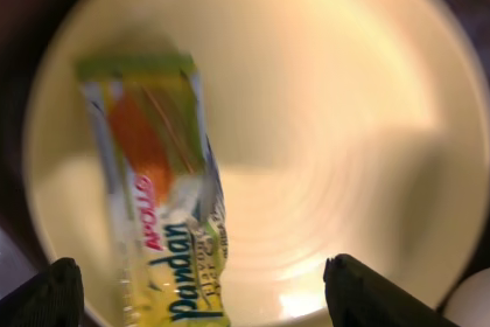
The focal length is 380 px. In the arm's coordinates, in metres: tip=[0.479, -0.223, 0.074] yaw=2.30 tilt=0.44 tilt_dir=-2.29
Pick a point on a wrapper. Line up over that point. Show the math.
Wrapper: pixel (156, 213)
Going straight down, the gripper lands at: (206, 217)
Gap right in the picture ≈ -0.021 m
Gap up in the picture ≈ 0.002 m
Picture right, in the arm's axes = (cos(yaw), sin(yaw)) = (cos(2.30), sin(2.30)) = (-0.666, 0.746)
Picture up, in the arm's axes = (-sin(yaw), cos(yaw)) = (-0.746, -0.666)
Move = gap right × picture right + gap up × picture up = -0.021 × (-0.666, 0.746) + 0.002 × (-0.746, -0.666) = (0.012, -0.017) m
New position = tip + move = (0.479, -0.223) + (0.012, -0.017) = (0.491, -0.240) m
Distance to move = √(0.012² + (-0.017)²) = 0.021 m
Already lined up (within 0.02 m)? 0.021 ≥ 0.02, so no
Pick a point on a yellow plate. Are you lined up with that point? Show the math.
Yellow plate: pixel (350, 143)
Going straight down, the gripper lands at: (206, 217)
Gap right in the picture ≈ 0.063 m
Gap up in the picture ≈ 0.033 m
Picture right, in the arm's axes = (cos(yaw), sin(yaw)) = (cos(2.30), sin(2.30)) = (-0.666, 0.746)
Picture up, in the arm's axes = (-sin(yaw), cos(yaw)) = (-0.746, -0.666)
Move = gap right × picture right + gap up × picture up = 0.063 × (-0.666, 0.746) + 0.033 × (-0.746, -0.666) = (-0.067, 0.025) m
New position = tip + move = (0.479, -0.223) + (-0.067, 0.025) = (0.412, -0.198) m
Distance to move = √((-0.067)² + 0.025²) = 0.072 m
Lined up (within 0.02 m)? 0.072 ≥ 0.02, so no
